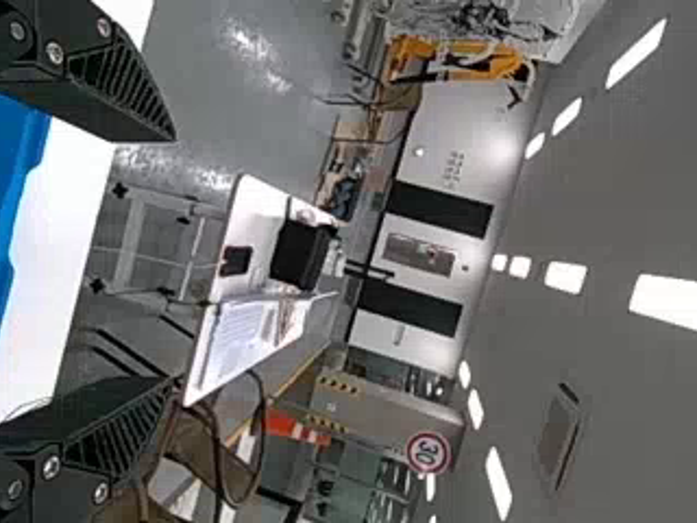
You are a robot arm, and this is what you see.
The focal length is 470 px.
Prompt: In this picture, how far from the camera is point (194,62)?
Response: 205.2 centimetres

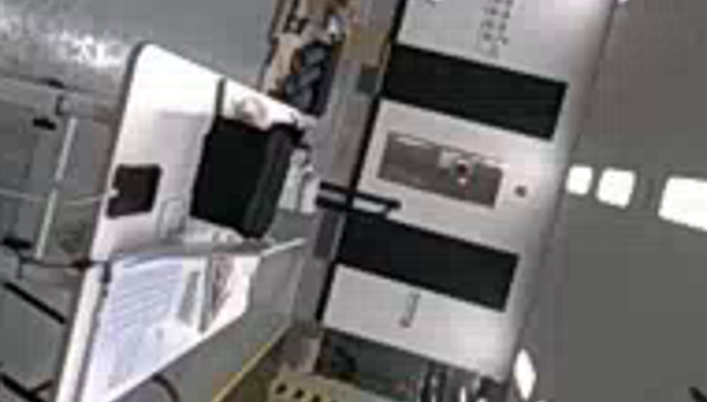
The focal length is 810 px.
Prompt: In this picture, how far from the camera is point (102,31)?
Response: 247.8 centimetres

